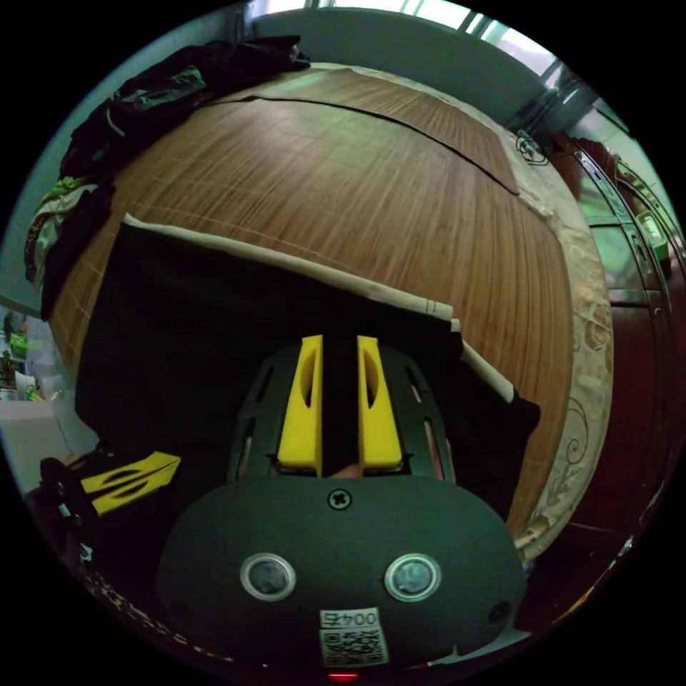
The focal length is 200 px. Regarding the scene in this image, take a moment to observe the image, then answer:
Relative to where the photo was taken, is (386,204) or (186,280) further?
(386,204)

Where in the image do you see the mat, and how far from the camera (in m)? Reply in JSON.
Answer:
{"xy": [343, 179], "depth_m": 0.212}

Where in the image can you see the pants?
(214, 336)

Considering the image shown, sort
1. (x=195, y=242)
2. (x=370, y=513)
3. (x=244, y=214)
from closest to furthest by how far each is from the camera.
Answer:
(x=370, y=513)
(x=195, y=242)
(x=244, y=214)

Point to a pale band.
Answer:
[286, 261]

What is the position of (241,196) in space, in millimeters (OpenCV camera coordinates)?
(-126, -191, 192)

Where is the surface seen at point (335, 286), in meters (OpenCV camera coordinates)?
(-0.004, -0.047, 0.150)

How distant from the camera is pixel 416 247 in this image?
211 millimetres

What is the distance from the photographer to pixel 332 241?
7.80 inches

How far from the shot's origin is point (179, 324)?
0.15 metres

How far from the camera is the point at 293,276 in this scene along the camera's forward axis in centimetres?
15.3

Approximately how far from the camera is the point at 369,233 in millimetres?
205

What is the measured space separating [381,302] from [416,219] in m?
0.16

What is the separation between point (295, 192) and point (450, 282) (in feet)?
0.72

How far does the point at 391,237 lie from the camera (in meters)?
0.21

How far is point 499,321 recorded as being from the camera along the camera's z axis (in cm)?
21.6

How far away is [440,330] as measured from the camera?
0.15 meters

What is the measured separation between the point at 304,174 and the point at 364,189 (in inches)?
3.27

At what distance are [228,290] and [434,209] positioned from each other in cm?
28.2

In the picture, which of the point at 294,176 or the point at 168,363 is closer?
the point at 168,363
